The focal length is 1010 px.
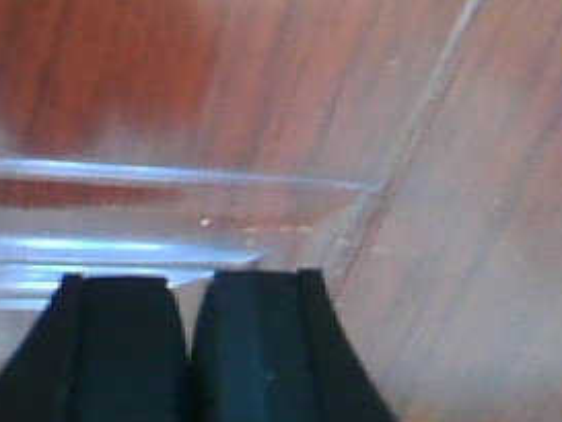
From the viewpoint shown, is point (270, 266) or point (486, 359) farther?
point (486, 359)

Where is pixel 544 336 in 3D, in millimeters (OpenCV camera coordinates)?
(45, 21, 184)

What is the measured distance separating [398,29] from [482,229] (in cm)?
4.4

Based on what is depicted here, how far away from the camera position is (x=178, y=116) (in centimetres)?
12.6

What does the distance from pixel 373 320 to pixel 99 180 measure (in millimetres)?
57

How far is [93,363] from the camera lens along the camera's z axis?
0.090 meters

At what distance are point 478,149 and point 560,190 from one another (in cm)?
1.9

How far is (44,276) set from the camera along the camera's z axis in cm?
14.0

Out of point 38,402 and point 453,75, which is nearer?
point 38,402

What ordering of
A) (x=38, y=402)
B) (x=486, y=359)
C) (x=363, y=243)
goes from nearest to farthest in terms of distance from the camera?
(x=38, y=402), (x=363, y=243), (x=486, y=359)

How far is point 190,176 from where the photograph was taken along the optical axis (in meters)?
0.133

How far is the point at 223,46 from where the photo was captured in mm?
120

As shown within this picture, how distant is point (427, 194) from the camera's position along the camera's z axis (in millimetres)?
150

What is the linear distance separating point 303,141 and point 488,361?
0.069 metres

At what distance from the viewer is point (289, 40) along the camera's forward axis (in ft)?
0.403

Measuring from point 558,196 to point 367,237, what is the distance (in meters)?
0.031

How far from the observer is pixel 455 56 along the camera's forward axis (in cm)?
13.4

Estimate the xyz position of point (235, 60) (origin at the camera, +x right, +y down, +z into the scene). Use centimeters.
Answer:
(-0.5, -1.8, 12.2)

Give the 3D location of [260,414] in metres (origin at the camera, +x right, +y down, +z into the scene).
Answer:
(-0.002, 0.016, 0.086)

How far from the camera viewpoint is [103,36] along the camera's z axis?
115 millimetres

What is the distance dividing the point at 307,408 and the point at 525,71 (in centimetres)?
7.0

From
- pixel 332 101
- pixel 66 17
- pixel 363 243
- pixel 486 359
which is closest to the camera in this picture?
pixel 66 17
